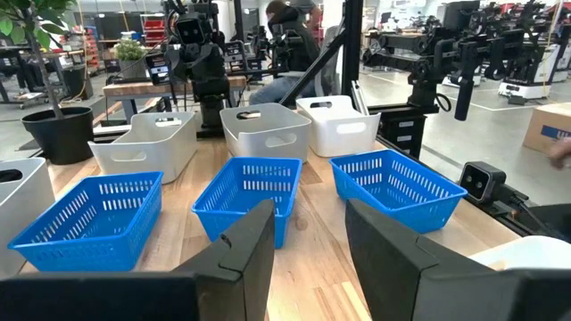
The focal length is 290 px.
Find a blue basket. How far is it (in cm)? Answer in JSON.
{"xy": [381, 178], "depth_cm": 47.1}
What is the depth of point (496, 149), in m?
2.857
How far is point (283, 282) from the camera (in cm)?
29.5
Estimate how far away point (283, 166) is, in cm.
43.9
